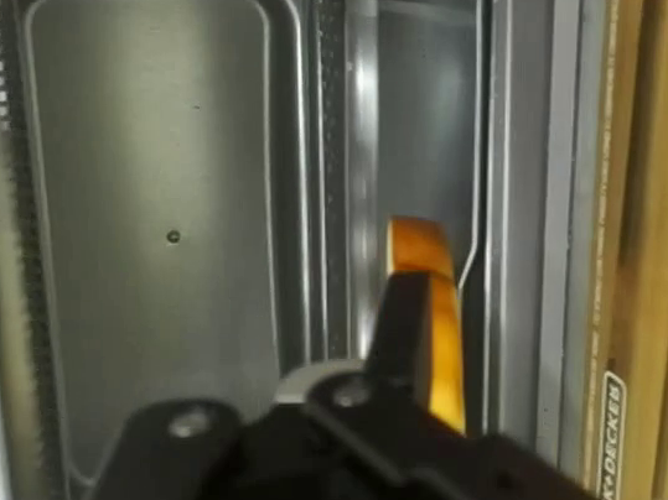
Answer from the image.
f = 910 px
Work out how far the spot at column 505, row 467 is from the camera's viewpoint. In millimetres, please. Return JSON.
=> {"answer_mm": 93}
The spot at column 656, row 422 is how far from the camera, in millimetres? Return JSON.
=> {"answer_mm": 324}
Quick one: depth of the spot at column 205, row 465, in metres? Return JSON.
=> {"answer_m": 0.105}
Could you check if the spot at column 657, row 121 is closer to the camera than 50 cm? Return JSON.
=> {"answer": true}
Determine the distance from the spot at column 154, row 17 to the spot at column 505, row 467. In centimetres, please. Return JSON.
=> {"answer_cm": 38.9}
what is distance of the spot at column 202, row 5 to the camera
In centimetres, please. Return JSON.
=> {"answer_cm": 44.5}
